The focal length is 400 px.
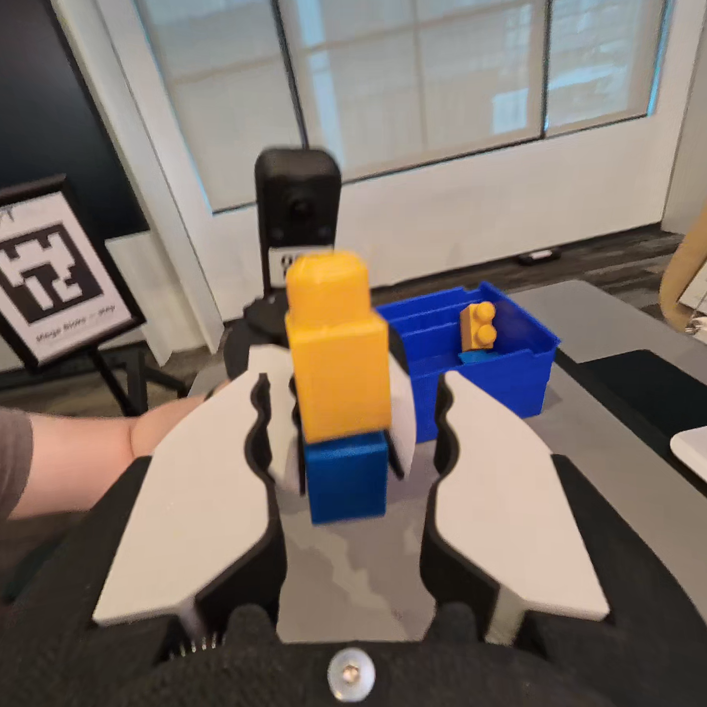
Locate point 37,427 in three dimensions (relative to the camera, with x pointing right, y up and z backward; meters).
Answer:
(-0.308, -0.074, -0.390)

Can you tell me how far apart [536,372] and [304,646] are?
0.439m

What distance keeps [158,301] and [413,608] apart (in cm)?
279.1

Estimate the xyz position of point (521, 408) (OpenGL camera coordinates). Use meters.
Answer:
(0.198, -0.067, -0.464)

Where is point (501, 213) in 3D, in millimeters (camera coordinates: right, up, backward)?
(1056, 968, -2943)

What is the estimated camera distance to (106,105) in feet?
6.876

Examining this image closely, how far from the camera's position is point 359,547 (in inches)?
14.38

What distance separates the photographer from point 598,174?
2.900 m

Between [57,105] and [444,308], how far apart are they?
4.126 ft

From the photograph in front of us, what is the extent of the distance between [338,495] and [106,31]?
9.856ft

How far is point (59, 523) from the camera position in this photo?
5.081ft

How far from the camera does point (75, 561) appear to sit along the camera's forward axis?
0.214ft

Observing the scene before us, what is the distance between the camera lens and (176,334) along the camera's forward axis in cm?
281.1

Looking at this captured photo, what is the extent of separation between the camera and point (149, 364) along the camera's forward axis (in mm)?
2779

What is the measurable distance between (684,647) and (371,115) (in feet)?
9.977

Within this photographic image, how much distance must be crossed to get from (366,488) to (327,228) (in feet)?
0.503

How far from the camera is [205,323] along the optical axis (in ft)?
8.691

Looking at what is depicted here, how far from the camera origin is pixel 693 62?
8.752 ft
